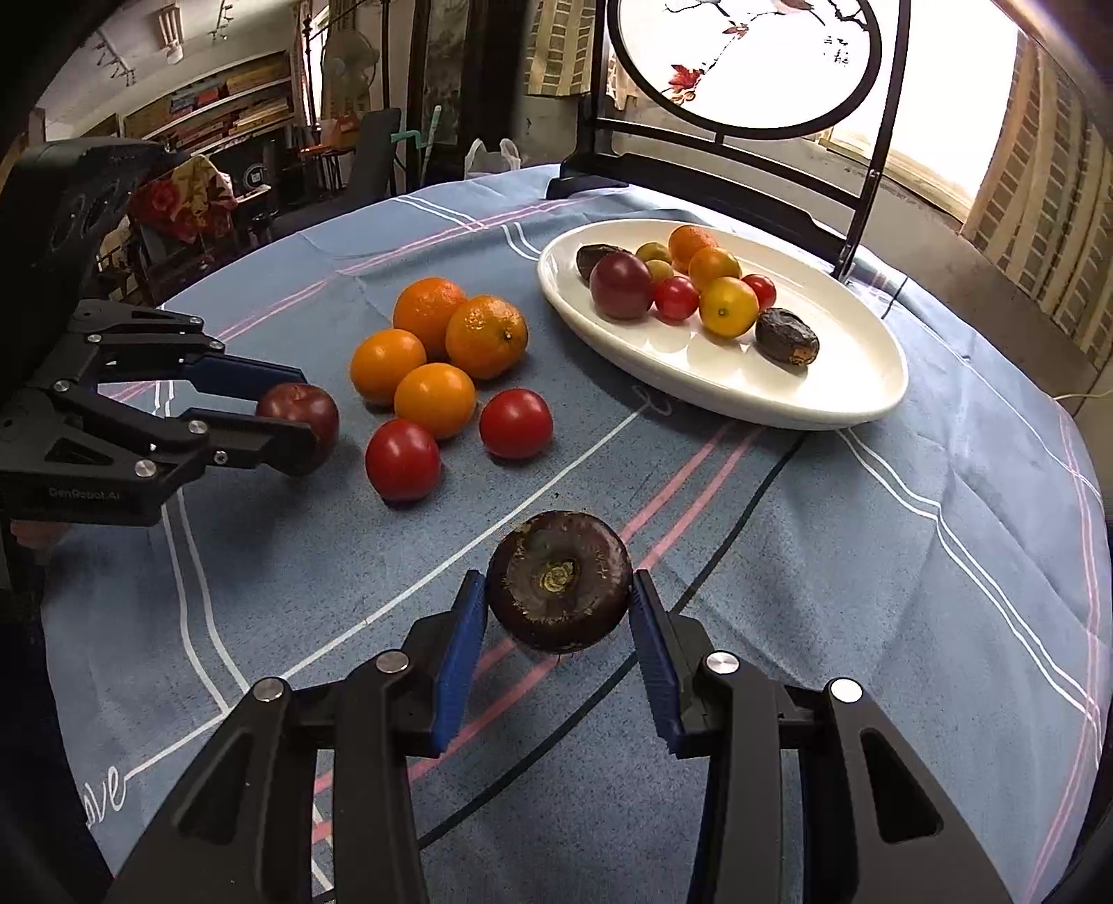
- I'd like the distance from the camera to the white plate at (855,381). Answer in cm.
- About 22.2 centimeters
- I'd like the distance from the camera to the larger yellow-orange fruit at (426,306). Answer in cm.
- About 19.9 centimeters
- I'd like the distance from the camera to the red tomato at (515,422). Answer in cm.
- About 17.3 centimeters
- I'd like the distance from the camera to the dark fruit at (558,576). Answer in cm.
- About 11.7 centimeters
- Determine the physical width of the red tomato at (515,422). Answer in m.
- About 0.031 meters
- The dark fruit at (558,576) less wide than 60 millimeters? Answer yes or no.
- Yes
